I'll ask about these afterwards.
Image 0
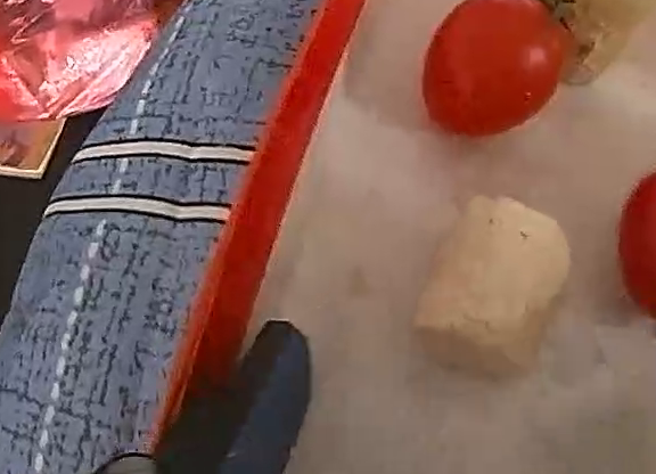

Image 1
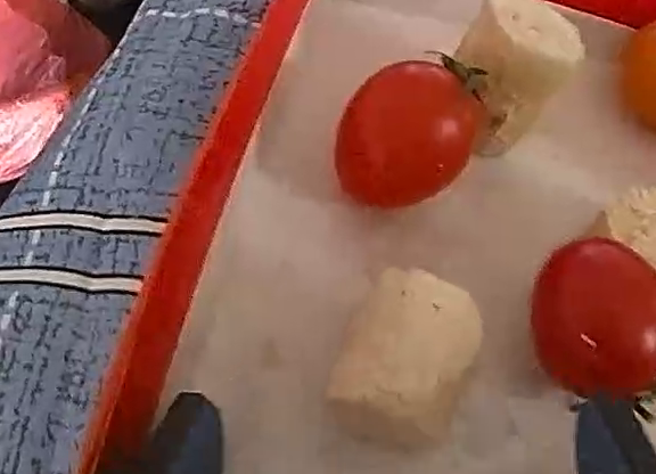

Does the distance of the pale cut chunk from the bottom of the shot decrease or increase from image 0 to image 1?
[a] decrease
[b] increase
[a]
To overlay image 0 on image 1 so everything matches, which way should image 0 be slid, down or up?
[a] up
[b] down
[b]
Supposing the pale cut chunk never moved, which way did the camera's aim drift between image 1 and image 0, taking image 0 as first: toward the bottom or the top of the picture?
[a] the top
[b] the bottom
[a]
